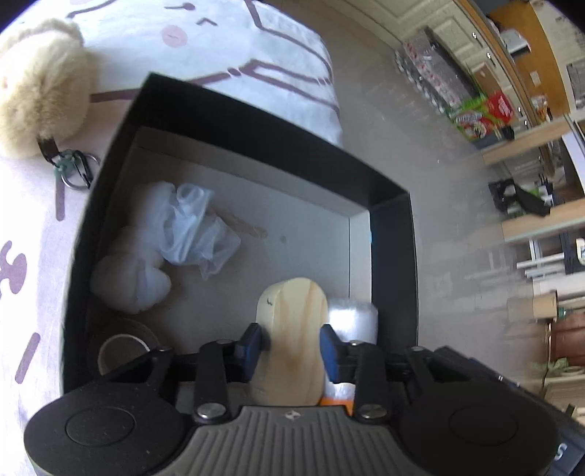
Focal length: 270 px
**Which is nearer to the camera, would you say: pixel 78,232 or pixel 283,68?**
pixel 78,232

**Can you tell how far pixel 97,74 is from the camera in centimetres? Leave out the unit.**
13.7

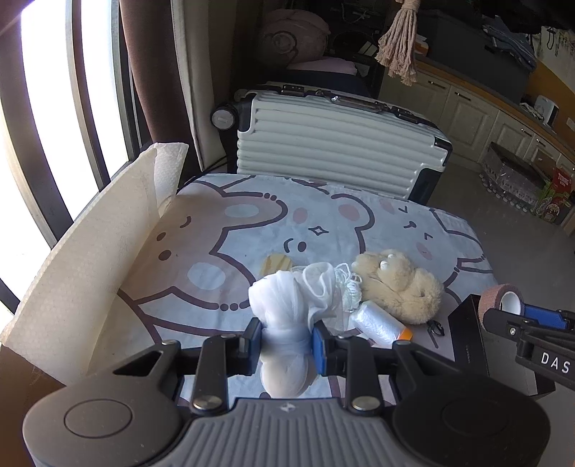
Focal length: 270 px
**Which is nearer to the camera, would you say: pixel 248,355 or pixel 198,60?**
pixel 248,355

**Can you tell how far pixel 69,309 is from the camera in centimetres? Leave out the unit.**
25.2

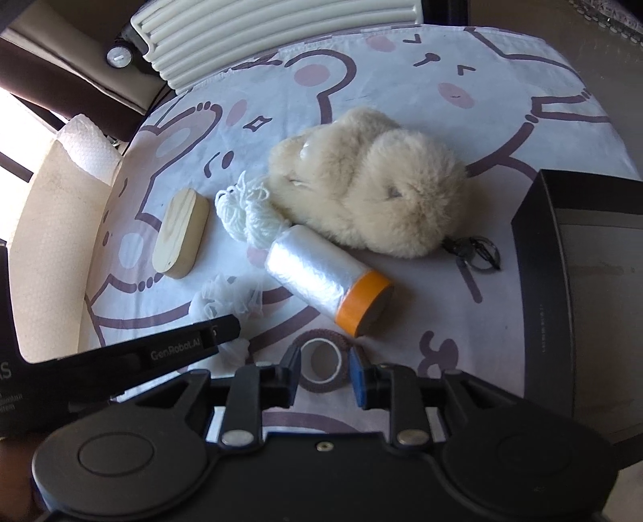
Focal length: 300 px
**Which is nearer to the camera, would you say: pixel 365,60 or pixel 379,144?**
pixel 379,144

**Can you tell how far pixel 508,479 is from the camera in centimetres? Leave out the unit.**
3.9

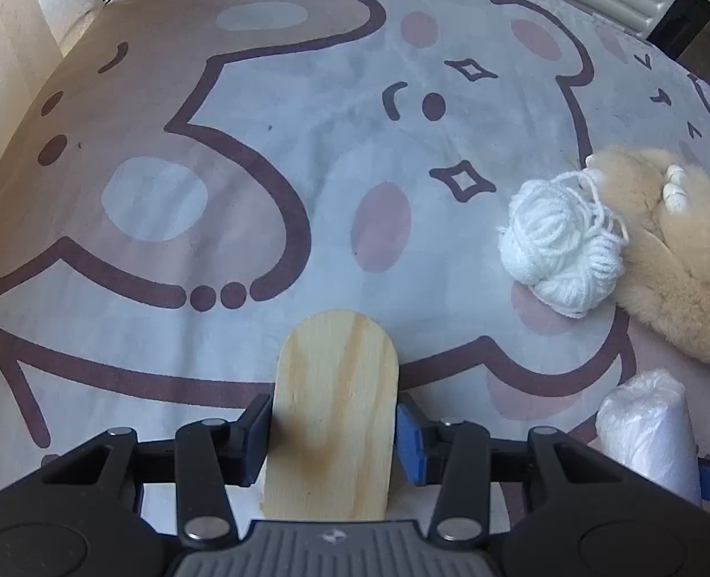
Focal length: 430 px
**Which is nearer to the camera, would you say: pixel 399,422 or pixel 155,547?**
pixel 155,547

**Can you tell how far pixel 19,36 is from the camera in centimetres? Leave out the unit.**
18.4

